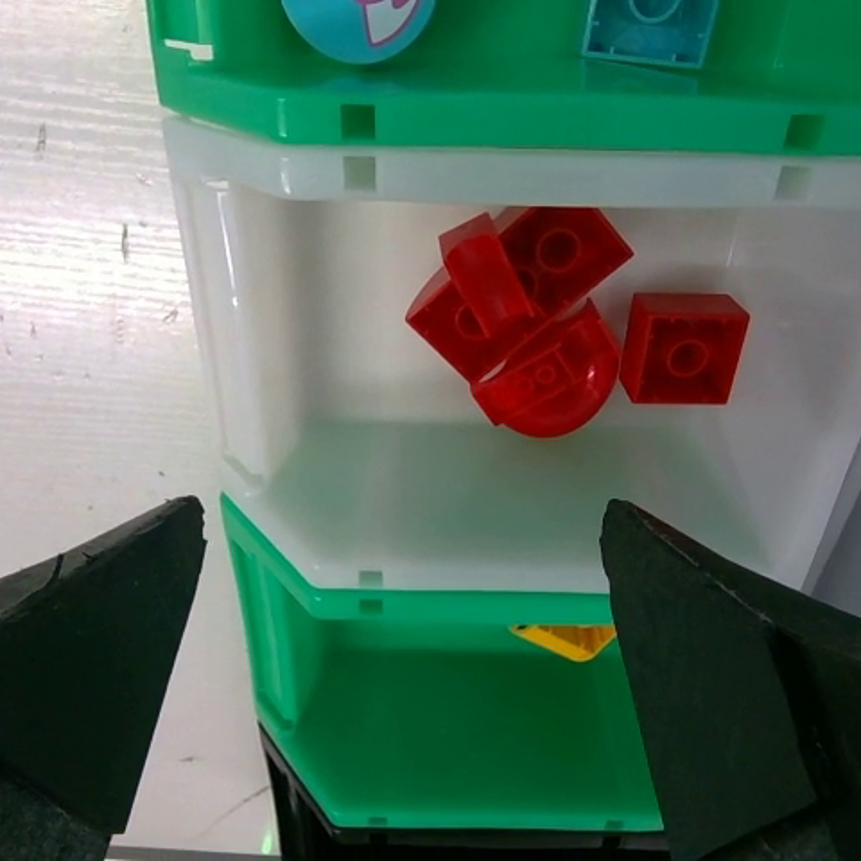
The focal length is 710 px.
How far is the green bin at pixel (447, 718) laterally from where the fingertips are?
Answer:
Right: 15 mm
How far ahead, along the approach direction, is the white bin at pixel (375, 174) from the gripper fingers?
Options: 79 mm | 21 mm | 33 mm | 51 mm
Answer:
51 mm
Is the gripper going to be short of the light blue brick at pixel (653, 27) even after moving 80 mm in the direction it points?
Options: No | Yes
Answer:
Yes
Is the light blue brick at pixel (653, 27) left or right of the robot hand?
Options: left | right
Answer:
right
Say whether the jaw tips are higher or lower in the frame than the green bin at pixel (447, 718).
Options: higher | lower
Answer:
higher
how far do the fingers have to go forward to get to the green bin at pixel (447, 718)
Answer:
13 mm
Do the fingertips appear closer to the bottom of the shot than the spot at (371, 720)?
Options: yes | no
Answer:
no
